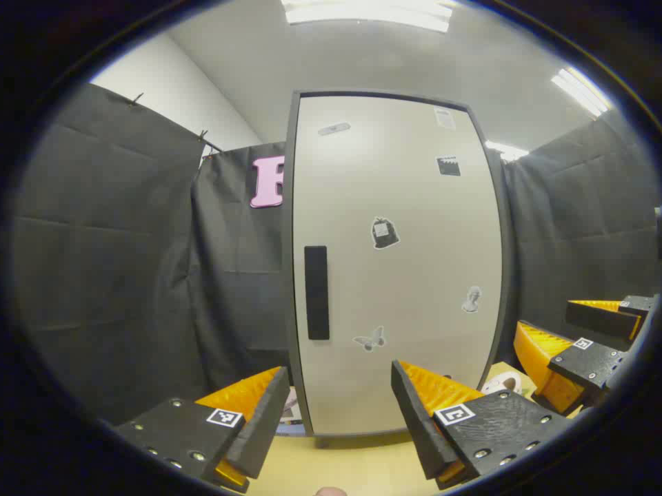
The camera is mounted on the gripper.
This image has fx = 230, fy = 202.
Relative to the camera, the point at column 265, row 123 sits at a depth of 140.2cm.
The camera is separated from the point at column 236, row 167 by 110.4cm.
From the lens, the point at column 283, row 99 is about 115.6cm away.
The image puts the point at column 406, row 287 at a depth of 33.8cm.
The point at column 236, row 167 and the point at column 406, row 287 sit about 118.0cm from each other.
